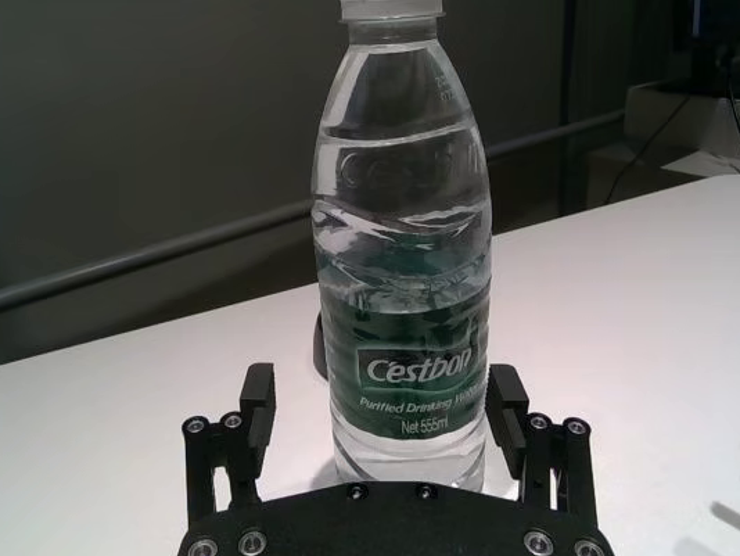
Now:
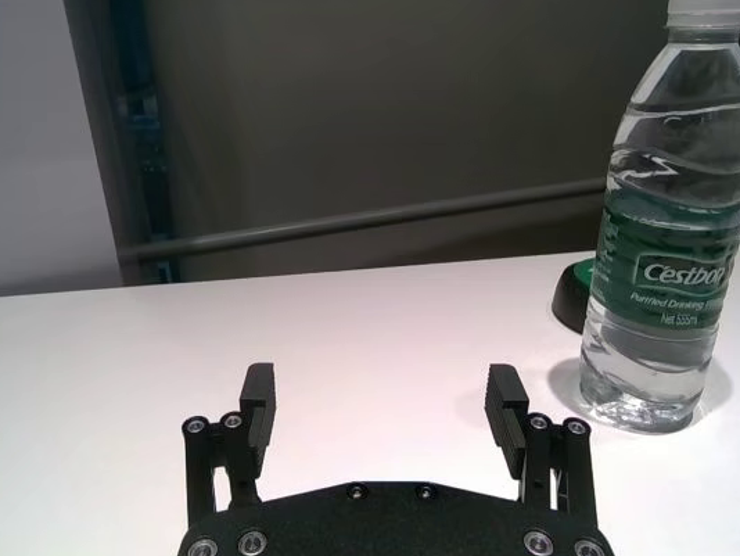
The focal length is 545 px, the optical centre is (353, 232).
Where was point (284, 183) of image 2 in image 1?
[46, 227]
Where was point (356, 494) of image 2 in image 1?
on the gripper
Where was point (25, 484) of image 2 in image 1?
out of view
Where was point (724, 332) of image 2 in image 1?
hidden
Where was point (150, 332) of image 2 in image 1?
out of view
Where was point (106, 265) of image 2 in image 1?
out of view
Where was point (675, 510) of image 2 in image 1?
out of view
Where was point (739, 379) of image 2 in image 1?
hidden
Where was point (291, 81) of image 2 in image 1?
[30, 103]
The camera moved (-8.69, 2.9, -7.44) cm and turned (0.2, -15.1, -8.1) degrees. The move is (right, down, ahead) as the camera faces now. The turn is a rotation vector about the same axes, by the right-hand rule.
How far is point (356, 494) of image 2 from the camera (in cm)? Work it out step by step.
In image 1: it moves with the camera, so can't triangulate
Depth by eye ~ 10.5 cm
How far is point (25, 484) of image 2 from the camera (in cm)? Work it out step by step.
In image 1: out of view, so can't triangulate
Depth by eye ~ 25.9 cm
